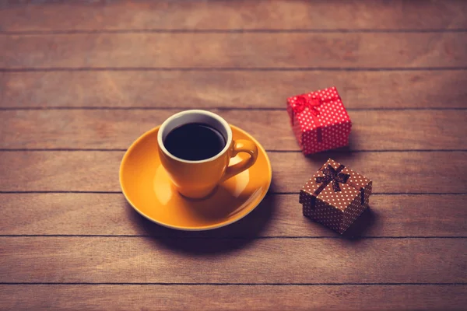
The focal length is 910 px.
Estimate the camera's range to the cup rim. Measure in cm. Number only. 73.9
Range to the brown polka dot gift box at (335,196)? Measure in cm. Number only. 72.9
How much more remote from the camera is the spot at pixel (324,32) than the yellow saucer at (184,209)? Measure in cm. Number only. 16.4
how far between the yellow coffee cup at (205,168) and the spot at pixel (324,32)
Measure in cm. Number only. 26.2
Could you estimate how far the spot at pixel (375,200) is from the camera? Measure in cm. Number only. 76.3
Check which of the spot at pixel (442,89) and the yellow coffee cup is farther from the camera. spot at pixel (442,89)
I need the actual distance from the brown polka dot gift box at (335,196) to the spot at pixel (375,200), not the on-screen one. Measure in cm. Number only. 5.1
